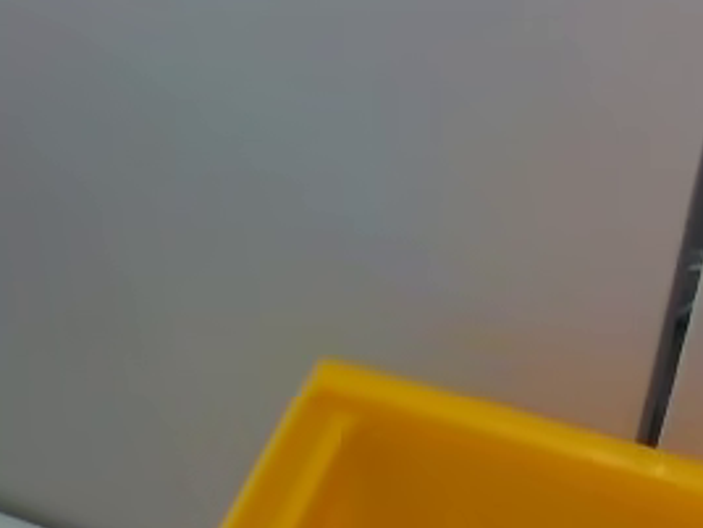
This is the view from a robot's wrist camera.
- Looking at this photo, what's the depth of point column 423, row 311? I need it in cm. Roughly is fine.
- That's 33 centimetres.
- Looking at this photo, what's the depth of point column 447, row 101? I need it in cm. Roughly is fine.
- That's 30 centimetres.
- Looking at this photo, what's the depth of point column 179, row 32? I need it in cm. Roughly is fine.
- That's 31 centimetres.
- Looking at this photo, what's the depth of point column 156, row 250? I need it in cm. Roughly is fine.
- That's 35 centimetres.
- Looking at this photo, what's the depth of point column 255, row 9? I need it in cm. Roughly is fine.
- That's 30 centimetres.
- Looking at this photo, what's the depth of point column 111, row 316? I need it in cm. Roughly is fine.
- That's 37 centimetres.
